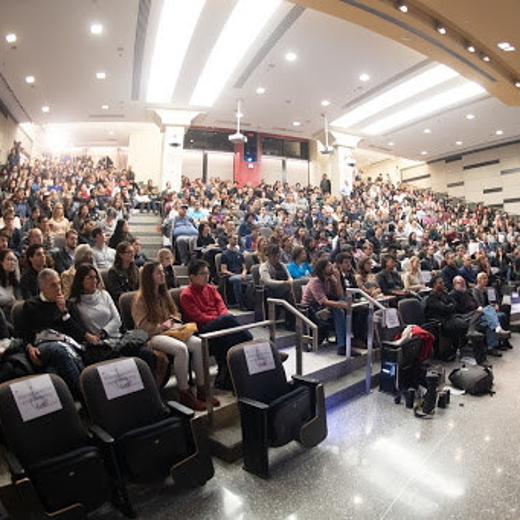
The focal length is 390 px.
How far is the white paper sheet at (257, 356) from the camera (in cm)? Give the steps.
Opposite edges: (255, 342), (262, 372)
True span ≈ 21.9 cm
Span in the image = √((262 - 255)² + (372 - 342)²) = 31 px
Distance from the camera = focal length × true span / span in the image = 390 × 21.9 / 31 = 275.5 cm
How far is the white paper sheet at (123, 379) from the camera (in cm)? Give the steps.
Opposite edges: (102, 384), (139, 372)
True span ≈ 23.3 cm
Span in the image = √((139 - 102)² + (384 - 372)²) = 39 px
Distance from the camera = focal length × true span / span in the image = 390 × 23.3 / 39 = 233.0 cm
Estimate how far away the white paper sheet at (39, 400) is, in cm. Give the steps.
Opposite edges: (15, 404), (55, 389)
True span ≈ 22.2 cm
Span in the image = √((55 - 15)² + (404 - 389)²) = 43 px
Distance from the camera = focal length × true span / span in the image = 390 × 22.2 / 43 = 201.3 cm
